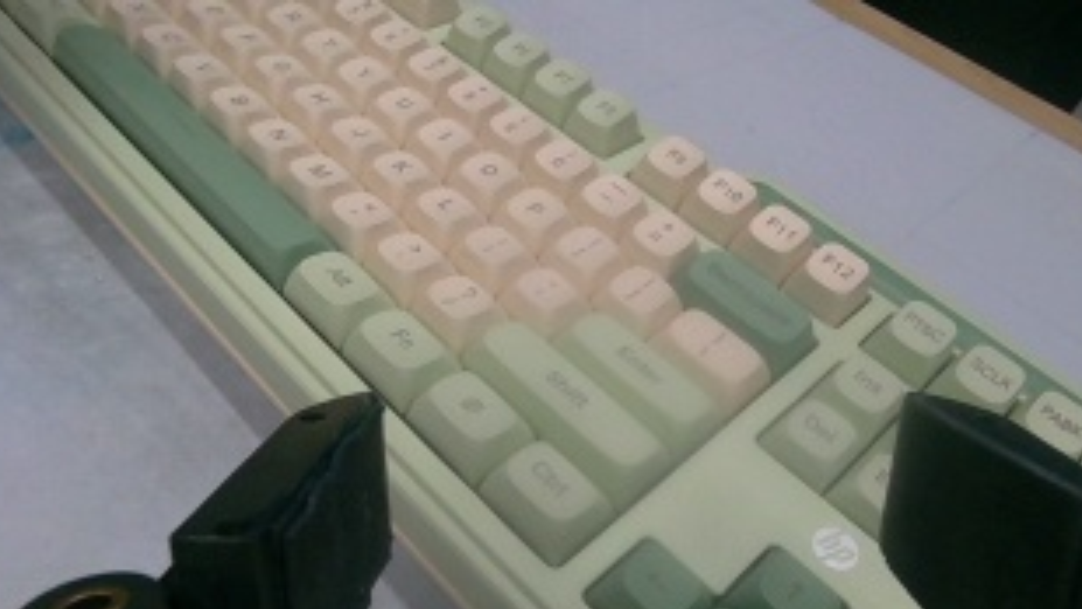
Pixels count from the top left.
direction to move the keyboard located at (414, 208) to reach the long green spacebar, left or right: left
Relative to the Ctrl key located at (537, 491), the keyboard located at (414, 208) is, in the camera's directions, 3.4 centimeters to the left, 6.9 centimeters up and 4.6 centimeters forward.
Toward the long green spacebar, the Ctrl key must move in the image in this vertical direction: up.
